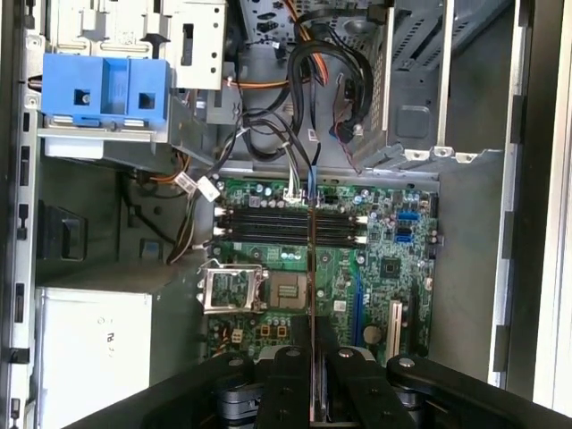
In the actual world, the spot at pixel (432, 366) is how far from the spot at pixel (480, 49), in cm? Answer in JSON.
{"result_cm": 30.0}
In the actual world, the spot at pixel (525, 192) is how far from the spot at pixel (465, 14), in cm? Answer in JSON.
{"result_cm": 15.0}
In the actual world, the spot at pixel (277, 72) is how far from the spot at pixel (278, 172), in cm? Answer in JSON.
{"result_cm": 11.0}
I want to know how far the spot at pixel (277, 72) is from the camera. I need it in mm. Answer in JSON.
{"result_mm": 387}
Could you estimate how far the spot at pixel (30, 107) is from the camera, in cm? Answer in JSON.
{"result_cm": 23.3}
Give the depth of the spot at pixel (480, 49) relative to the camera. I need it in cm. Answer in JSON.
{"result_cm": 30.2}
